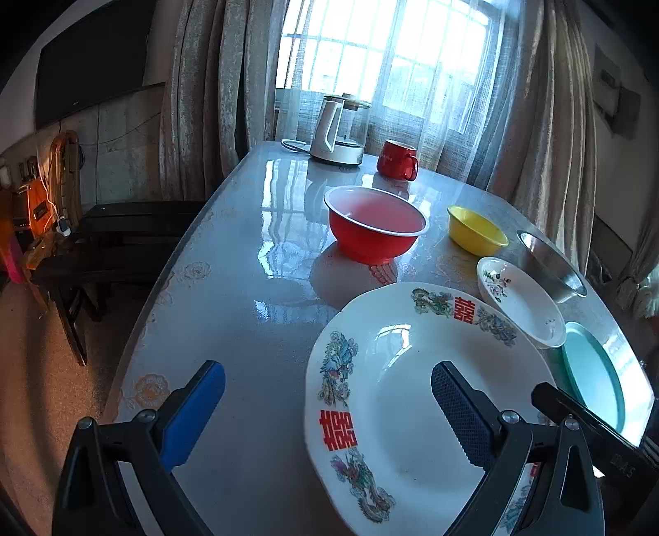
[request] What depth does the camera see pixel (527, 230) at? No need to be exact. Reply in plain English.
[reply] I'd estimate 57 centimetres.
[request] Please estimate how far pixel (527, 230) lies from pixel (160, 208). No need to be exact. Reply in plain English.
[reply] About 143 centimetres, straight-line.
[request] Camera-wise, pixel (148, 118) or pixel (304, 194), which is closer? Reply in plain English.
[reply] It's pixel (304, 194).
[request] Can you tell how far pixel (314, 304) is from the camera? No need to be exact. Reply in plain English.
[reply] It's roughly 20 centimetres from the lens.
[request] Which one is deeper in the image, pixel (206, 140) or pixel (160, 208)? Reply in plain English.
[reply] Pixel (160, 208) is farther.
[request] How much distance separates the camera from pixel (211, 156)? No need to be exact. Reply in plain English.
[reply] Depth: 84 centimetres.
